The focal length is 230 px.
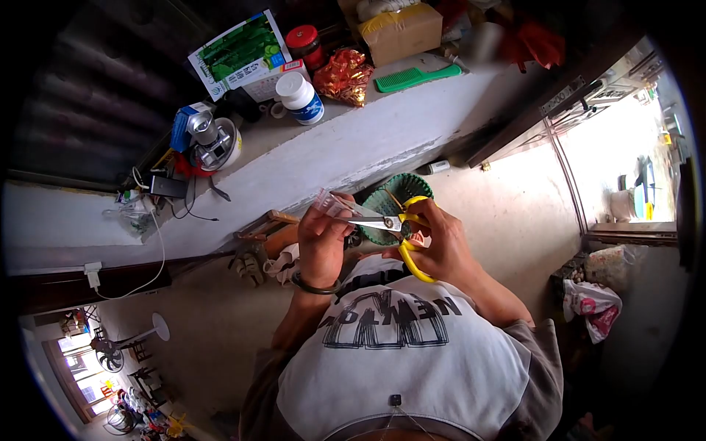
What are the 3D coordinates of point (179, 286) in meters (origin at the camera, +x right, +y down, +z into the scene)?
(-1.746, 0.724, 1.743)

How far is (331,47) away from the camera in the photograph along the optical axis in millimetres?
442

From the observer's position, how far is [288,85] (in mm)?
340

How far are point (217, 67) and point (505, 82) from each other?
2.598 ft

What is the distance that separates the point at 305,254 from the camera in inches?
11.20

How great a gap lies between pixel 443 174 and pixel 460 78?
1033mm

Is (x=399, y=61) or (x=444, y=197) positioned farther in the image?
(x=444, y=197)

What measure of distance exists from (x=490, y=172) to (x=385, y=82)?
1.331 meters

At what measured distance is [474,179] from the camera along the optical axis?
1399 mm

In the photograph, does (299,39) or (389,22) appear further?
(299,39)

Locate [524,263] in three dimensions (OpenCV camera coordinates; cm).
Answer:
(135.0, 37.1, 133.8)

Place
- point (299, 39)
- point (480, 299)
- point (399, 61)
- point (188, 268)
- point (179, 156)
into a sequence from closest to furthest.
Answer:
point (480, 299)
point (299, 39)
point (399, 61)
point (179, 156)
point (188, 268)

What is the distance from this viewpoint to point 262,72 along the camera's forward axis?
36.9 cm

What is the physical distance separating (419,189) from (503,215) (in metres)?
0.705

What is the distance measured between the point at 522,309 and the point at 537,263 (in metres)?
1.635

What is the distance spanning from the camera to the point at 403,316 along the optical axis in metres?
0.236

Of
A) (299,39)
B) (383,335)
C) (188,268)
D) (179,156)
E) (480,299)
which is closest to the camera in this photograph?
(383,335)

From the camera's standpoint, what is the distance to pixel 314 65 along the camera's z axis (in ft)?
1.313

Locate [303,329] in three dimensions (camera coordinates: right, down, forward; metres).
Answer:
(-0.076, 0.186, 0.334)

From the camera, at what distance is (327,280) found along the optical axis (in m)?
0.302

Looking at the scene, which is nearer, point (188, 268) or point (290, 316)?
point (290, 316)

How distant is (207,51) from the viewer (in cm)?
29.4

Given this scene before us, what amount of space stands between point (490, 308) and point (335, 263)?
261 millimetres
